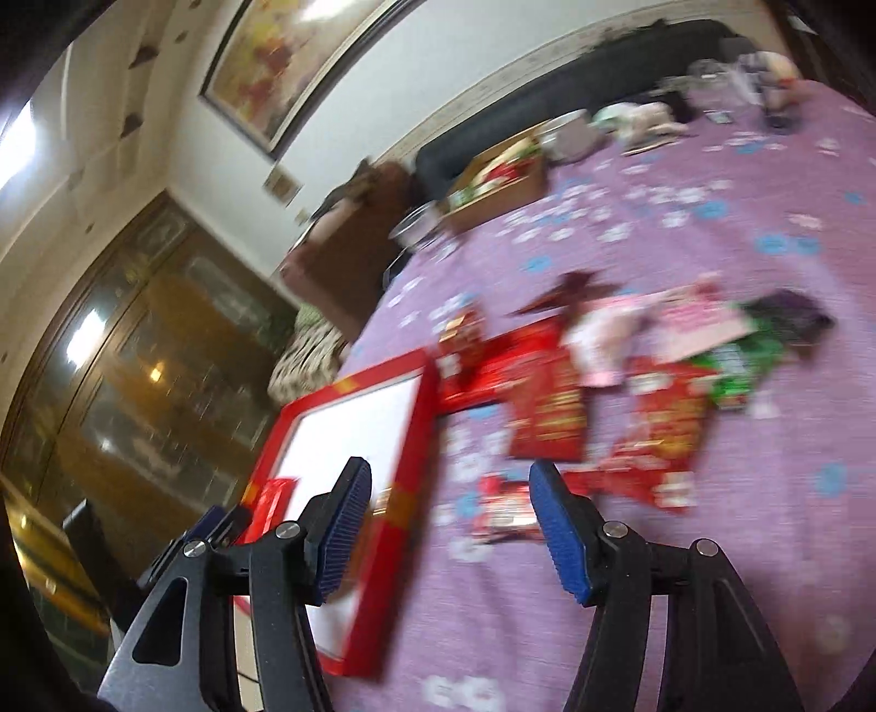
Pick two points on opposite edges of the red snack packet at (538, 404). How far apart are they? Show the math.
True span ~ 4.3 cm
Opposite edges: (511, 405), (584, 403)
Apparent span = sqrt((584 - 511)**2 + (405 - 403)**2) = 73 px
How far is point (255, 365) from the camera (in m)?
2.856
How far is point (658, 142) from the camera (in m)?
0.288
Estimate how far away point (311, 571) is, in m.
0.065
